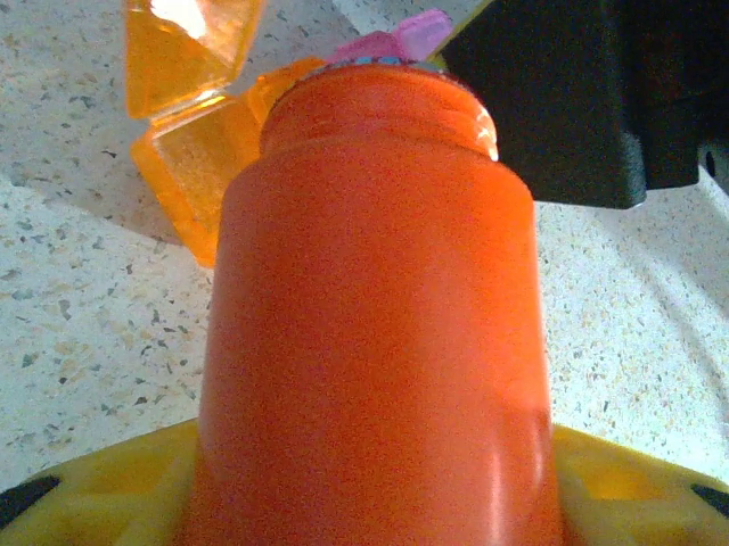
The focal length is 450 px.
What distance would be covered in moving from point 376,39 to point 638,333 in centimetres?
19.1

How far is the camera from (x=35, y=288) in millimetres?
106

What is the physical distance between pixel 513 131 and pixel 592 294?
5.60 inches

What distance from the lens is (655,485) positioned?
60 millimetres

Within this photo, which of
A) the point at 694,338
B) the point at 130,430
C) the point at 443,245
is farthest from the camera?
the point at 694,338

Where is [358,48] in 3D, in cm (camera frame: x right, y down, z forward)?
(-0.2, -7.0, 13.8)

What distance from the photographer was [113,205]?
118mm

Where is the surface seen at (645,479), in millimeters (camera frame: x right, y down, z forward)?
(39, 29, 61)

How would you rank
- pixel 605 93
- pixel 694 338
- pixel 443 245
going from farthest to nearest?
pixel 694 338
pixel 605 93
pixel 443 245

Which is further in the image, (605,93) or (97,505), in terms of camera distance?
(605,93)

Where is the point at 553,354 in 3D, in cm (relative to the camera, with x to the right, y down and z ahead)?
(8.1, 3.5, 19.0)

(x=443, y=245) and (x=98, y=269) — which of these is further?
(x=98, y=269)

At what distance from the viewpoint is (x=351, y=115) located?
0.201 feet

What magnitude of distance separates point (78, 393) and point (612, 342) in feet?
0.71

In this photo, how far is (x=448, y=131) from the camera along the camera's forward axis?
0.212 ft

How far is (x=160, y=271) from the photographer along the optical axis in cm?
12.0

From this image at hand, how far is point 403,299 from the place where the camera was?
51 mm

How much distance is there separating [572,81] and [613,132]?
1.4 cm

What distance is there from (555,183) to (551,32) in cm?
3.2

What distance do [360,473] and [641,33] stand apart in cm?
9.6

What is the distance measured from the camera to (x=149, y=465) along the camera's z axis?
0.07 metres

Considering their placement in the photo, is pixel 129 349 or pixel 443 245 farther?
pixel 129 349

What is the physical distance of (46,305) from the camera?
10.6 cm
